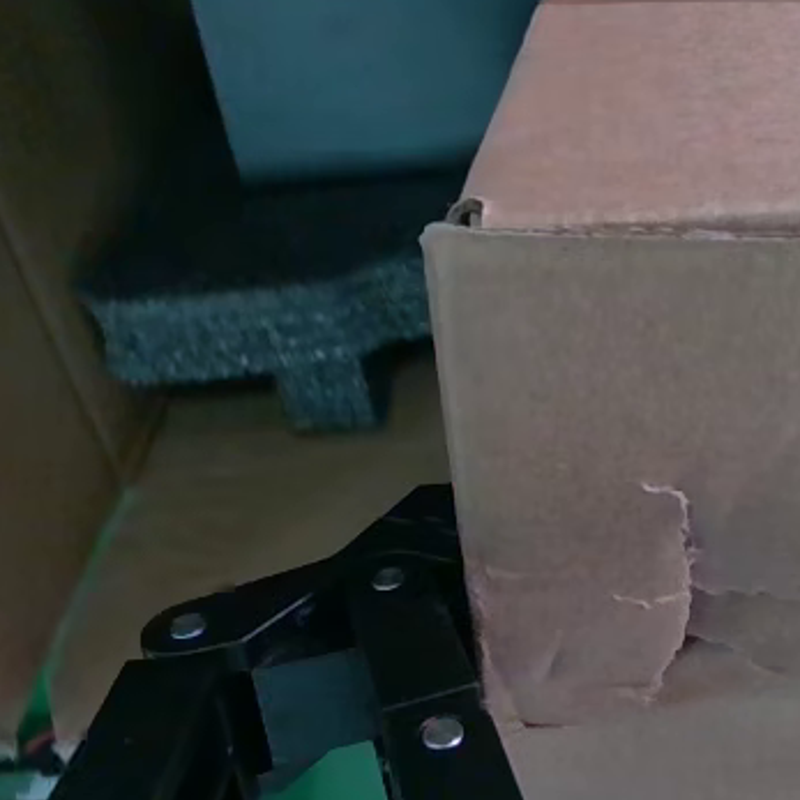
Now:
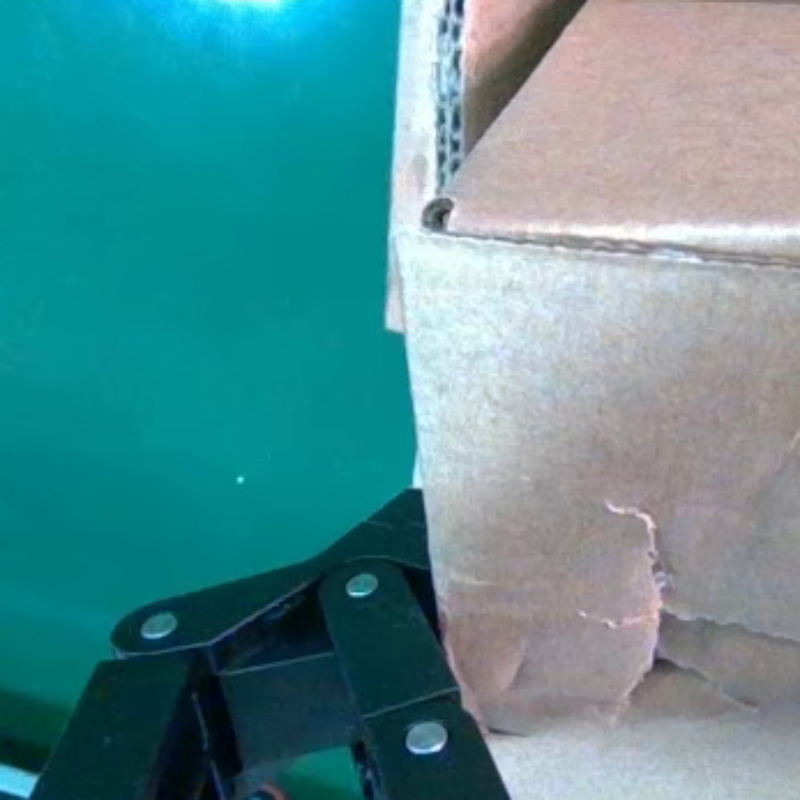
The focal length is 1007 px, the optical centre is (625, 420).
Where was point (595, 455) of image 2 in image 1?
moved
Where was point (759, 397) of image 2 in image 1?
moved
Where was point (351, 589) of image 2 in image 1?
on the gripper
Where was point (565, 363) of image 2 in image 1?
moved
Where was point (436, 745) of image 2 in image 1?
on the gripper
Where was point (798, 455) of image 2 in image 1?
moved
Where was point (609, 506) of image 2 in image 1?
moved
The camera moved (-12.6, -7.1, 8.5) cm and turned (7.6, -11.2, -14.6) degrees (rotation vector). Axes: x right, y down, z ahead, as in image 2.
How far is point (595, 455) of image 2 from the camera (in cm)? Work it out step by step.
Match in image 1: it moved, so can't triangulate
Depth ≈ 10.9 cm
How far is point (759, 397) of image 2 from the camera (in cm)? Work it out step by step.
Match in image 1: it moved, so can't triangulate
Depth ≈ 10.4 cm
